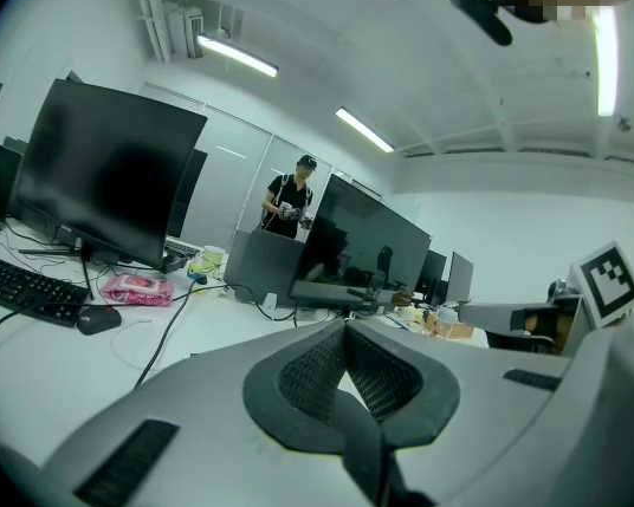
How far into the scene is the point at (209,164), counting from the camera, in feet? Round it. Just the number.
7

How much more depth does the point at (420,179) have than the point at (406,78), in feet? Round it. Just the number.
5

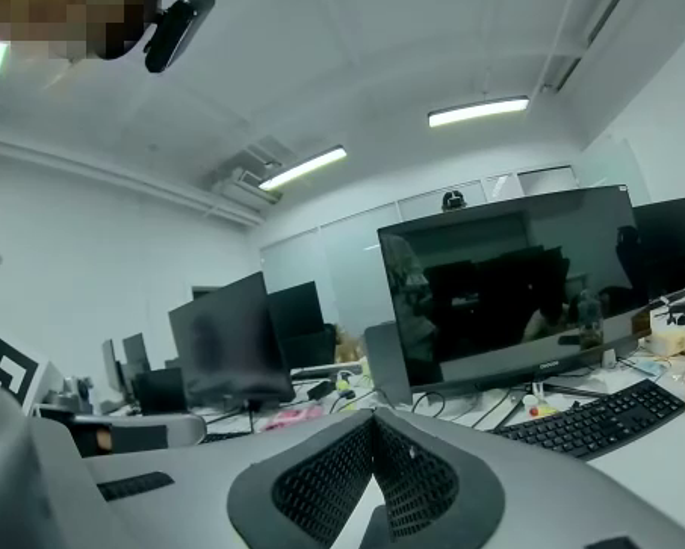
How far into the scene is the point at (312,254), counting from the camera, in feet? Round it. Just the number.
11

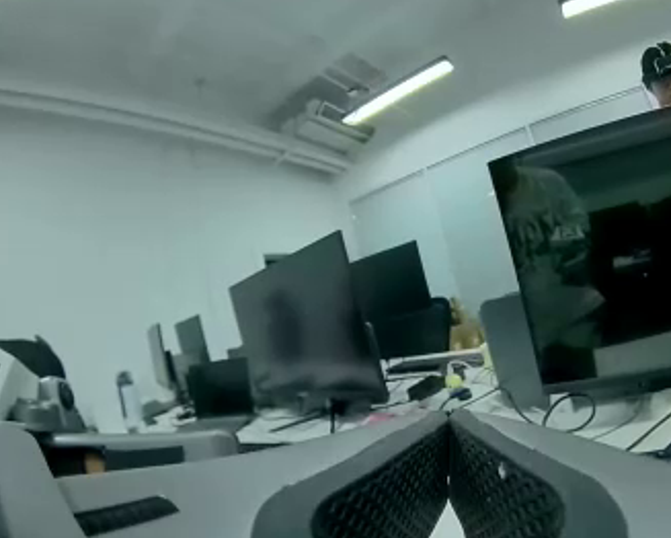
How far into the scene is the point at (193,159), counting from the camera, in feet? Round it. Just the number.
11

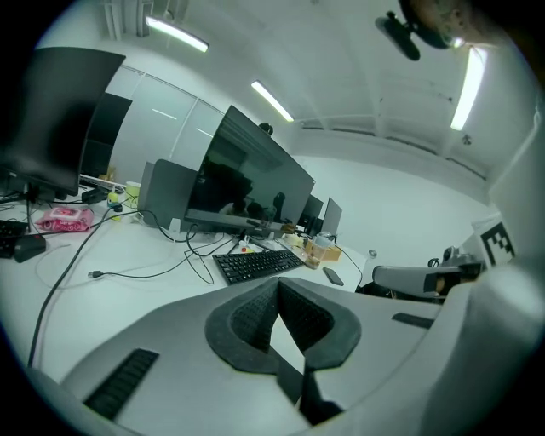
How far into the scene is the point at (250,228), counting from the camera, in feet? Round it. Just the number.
2

